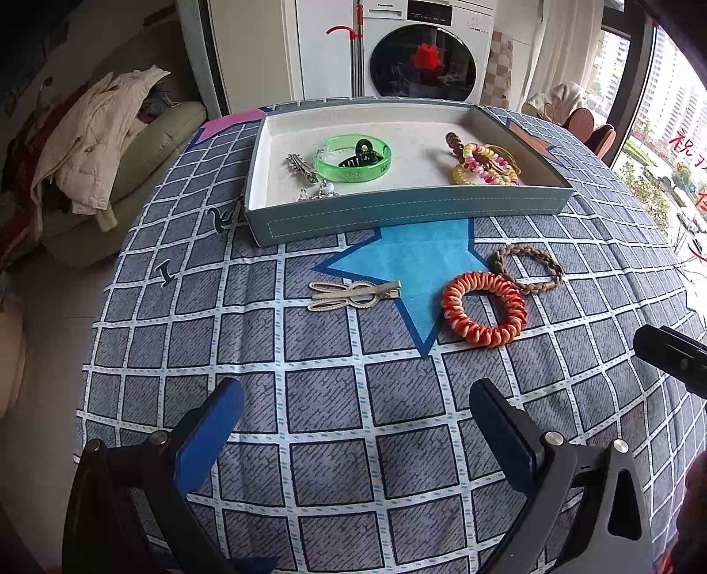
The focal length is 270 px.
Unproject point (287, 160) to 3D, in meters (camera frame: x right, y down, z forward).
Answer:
(-0.070, -0.143, 0.244)

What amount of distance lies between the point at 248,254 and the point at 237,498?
15.9 centimetres

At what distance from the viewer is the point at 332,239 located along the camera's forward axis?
19.1cm

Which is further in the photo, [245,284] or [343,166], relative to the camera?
[343,166]

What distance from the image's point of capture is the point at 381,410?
130 millimetres

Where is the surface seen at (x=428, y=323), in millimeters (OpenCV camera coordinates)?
(42, 12, 156)

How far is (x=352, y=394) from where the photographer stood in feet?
0.44

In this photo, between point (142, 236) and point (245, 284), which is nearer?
point (245, 284)

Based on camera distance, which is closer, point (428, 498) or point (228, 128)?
point (428, 498)

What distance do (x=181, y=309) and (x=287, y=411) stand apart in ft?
0.35

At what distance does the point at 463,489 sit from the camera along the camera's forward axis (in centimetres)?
10.5

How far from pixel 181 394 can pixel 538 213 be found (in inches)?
12.67

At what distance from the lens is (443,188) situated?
0.556 ft

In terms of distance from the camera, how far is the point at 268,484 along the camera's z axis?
108 millimetres

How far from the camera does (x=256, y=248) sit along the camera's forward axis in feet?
0.62

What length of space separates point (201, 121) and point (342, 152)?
93.7cm

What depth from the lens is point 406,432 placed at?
12.4cm

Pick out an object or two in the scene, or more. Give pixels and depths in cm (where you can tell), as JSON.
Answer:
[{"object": "washing machine", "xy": [424, 53]}, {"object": "brown braided bracelet", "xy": [528, 268]}, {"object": "orange coil hair tie", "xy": [484, 308]}, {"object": "shallow teal box", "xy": [407, 217], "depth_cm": 19.0}, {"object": "green bangle", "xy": [354, 158]}, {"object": "gold hair clip", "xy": [354, 295], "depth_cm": 16.3}]
